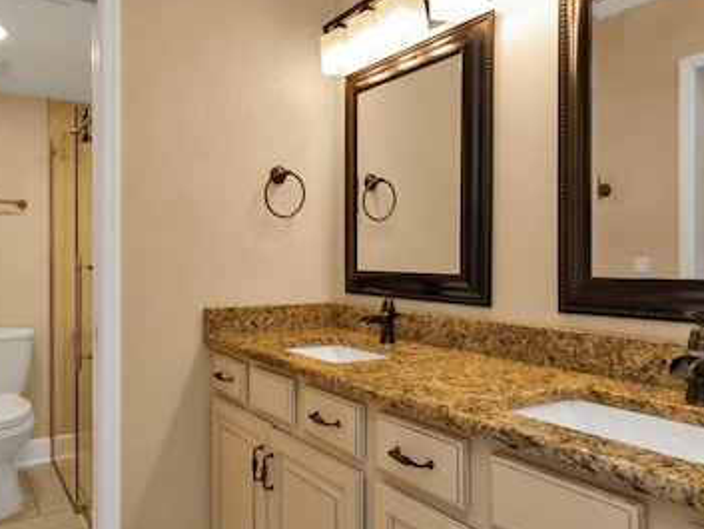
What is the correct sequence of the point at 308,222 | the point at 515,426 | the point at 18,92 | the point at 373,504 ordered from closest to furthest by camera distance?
the point at 515,426
the point at 373,504
the point at 308,222
the point at 18,92

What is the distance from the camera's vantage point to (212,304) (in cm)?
201

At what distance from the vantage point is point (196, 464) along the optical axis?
1.97 metres

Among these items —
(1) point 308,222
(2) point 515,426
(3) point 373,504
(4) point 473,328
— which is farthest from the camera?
(1) point 308,222

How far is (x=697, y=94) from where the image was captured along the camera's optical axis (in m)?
1.32

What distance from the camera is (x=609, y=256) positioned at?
1.46m

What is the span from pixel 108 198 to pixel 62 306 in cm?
154

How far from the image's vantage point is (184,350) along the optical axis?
195cm

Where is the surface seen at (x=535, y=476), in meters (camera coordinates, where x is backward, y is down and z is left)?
(-0.94, 0.34, -0.29)

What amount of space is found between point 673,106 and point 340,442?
3.55ft

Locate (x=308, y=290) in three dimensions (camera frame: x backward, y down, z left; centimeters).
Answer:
(-226, 11, 19)

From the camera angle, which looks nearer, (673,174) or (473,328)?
(673,174)

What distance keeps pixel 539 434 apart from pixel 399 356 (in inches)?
30.5

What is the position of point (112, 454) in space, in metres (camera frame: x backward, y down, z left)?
(-1.78, 0.64, 0.81)

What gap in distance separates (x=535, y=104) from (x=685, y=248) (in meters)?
0.55

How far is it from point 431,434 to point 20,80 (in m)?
2.95

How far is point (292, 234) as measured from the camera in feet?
7.26

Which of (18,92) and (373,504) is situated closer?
(373,504)

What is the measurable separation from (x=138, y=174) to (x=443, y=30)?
43.9 inches

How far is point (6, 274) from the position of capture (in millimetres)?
3017

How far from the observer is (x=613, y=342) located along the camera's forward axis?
141 cm

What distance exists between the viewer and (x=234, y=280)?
6.75ft

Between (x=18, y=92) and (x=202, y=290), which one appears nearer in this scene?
(x=202, y=290)
